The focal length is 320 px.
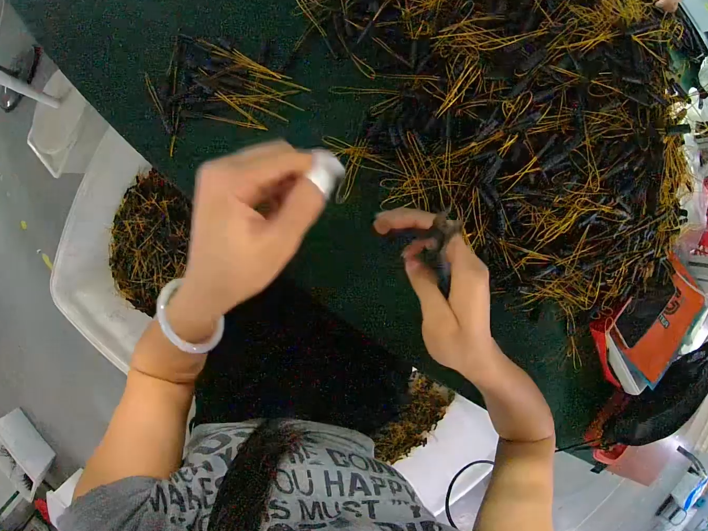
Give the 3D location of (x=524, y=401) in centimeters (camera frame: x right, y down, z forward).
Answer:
(17.5, 14.7, 28.2)

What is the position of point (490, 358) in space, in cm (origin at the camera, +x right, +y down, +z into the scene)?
(11.2, 7.9, 24.4)

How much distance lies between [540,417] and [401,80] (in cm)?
42.6

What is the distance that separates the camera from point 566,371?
39.6 centimetres

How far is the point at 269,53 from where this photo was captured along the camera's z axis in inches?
12.13

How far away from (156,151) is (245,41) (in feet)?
0.56

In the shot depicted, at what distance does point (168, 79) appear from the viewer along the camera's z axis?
297 mm

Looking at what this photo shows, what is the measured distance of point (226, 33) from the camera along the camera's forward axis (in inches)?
11.68

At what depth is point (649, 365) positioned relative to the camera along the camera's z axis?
16.42 inches

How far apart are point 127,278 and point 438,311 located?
1061 millimetres

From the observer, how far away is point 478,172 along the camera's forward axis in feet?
1.00

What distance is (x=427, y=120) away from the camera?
320mm

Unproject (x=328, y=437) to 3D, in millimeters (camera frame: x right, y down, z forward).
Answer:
(-34, 217, 362)

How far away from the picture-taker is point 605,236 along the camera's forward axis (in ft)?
0.94

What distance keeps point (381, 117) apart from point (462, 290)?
21.4 cm

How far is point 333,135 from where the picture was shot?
323 millimetres
